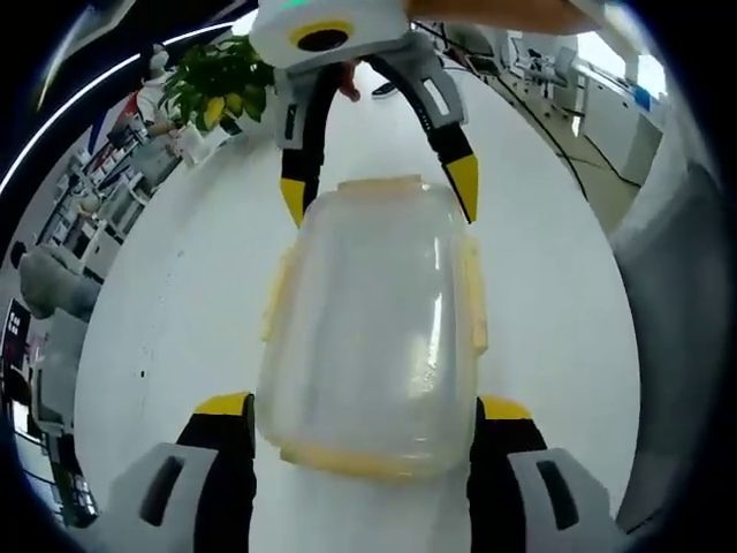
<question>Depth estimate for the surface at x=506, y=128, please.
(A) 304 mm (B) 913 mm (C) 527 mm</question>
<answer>A</answer>
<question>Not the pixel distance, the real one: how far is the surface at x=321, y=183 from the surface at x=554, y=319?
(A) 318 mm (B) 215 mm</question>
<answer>A</answer>
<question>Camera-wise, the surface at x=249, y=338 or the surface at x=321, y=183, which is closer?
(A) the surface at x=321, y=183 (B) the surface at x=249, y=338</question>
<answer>B</answer>
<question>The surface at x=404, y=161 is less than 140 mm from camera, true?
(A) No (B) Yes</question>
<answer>A</answer>
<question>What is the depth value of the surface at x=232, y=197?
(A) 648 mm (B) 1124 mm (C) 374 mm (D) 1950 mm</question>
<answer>C</answer>
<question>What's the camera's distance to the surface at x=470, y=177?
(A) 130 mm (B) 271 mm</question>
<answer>A</answer>
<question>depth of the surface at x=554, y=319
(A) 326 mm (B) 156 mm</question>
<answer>B</answer>
